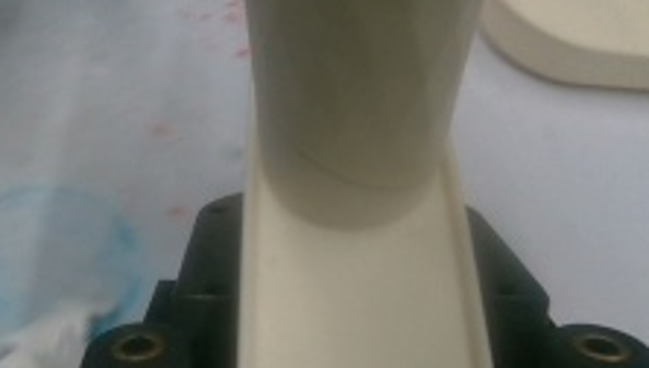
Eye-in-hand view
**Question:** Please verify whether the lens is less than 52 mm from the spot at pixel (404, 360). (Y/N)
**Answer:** N

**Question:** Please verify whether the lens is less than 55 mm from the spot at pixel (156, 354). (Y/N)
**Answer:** N

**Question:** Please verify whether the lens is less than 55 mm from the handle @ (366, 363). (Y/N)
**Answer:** N

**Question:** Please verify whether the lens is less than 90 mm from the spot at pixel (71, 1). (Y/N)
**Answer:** N

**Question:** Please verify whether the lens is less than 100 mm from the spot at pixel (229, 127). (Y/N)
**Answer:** N

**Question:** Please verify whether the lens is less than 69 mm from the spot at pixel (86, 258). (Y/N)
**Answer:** N

